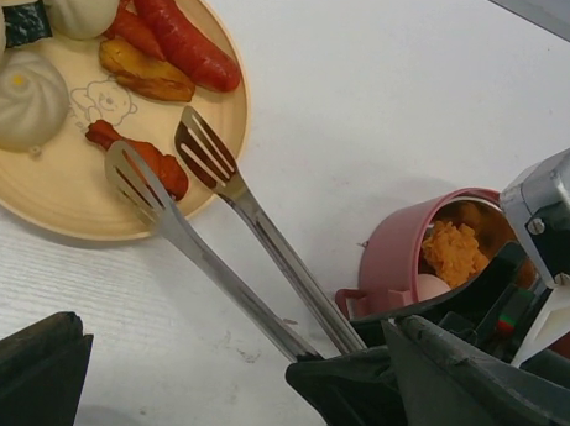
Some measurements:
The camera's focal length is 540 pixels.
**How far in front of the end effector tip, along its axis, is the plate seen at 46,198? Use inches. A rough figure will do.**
That'd be 6 inches.

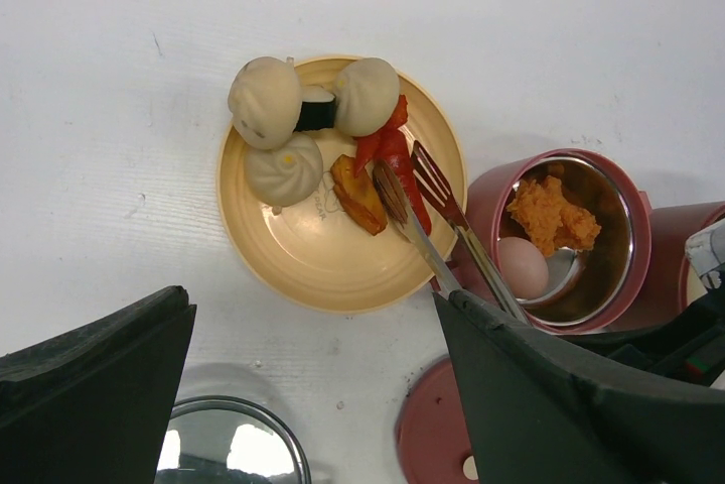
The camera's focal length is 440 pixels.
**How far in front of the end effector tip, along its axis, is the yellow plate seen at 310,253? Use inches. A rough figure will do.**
That'd be 5 inches.

